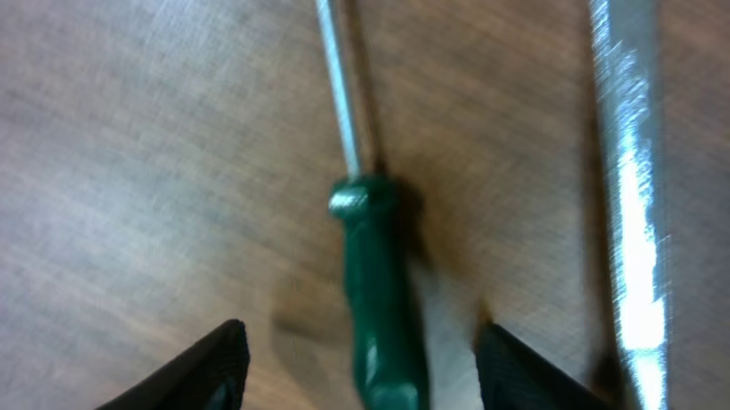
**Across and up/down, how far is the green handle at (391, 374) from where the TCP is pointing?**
Right: 0.7 centimeters / down: 0.3 centimeters.

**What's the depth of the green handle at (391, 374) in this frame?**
Approx. 8.8 centimeters.

